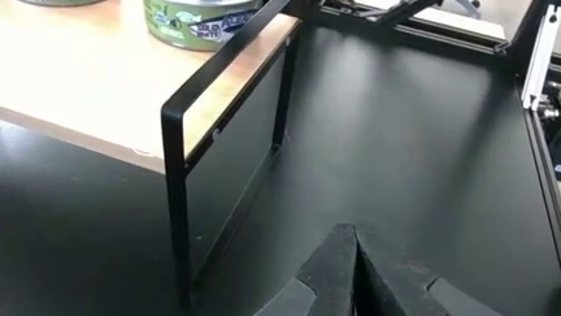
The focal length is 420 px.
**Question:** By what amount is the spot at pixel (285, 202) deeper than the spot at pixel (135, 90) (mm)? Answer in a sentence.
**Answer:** It's 144mm farther away.

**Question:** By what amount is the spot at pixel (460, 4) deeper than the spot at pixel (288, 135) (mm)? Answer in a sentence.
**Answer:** It's 2321mm farther away.

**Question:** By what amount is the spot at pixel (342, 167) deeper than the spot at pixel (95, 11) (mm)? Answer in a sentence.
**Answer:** It's 115mm farther away.

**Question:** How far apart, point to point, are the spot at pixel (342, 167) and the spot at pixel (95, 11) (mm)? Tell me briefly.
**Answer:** ~260mm

